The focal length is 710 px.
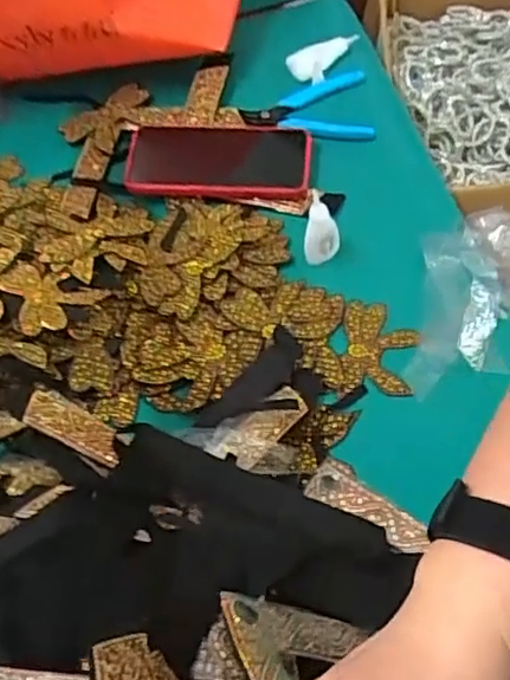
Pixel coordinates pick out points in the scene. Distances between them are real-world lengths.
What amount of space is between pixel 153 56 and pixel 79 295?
24.6cm

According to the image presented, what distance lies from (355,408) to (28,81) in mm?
450

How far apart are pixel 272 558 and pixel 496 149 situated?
2.229ft

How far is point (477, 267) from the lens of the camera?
590mm

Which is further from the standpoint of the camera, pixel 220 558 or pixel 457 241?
pixel 457 241

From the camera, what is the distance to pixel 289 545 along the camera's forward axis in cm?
40.9

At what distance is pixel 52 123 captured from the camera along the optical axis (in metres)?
0.77

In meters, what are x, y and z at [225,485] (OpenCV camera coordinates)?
(-0.017, 0.093, 0.448)

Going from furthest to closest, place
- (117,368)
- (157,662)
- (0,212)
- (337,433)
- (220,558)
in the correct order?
1. (0,212)
2. (117,368)
3. (337,433)
4. (220,558)
5. (157,662)

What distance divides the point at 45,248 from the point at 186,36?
0.23 m

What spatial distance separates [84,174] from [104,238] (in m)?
0.09

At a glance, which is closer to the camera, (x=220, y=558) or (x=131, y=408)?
(x=220, y=558)

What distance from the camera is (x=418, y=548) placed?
47.8 centimetres

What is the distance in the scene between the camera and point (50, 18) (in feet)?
2.24

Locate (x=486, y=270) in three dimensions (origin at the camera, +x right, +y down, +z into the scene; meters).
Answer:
(0.197, -0.058, 0.590)

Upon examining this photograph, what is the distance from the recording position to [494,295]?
0.57 metres

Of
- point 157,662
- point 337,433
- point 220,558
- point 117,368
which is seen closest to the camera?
point 157,662

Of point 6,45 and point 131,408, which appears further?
point 6,45

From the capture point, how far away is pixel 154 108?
72.3 cm

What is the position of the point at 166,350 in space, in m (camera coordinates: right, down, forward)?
(-0.068, 0.011, 0.593)

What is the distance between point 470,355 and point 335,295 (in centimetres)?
12.6

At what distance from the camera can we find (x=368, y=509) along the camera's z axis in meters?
0.50

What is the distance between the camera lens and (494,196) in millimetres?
717
